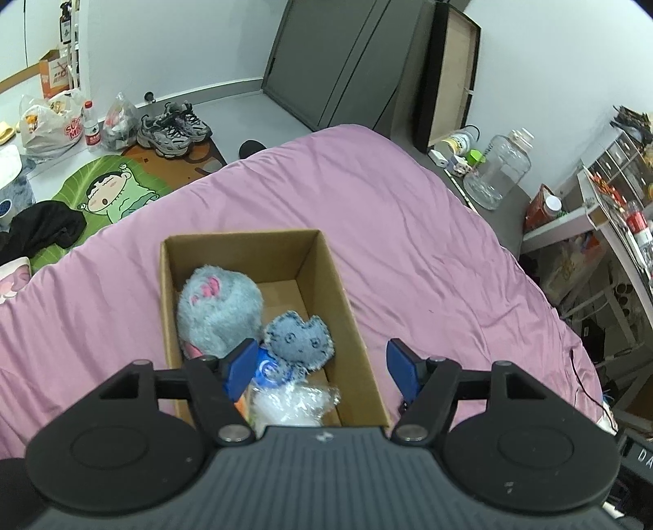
The range from the camera to the open cardboard box located at (245, 239) is 271 mm.
Measured from the camera, the pink bedsheet located at (408, 245) is 450 mm away.
Depth-wise, the point at (459, 343) exceeds the fluffy grey-blue plush located at (220, 310) by 146 mm.
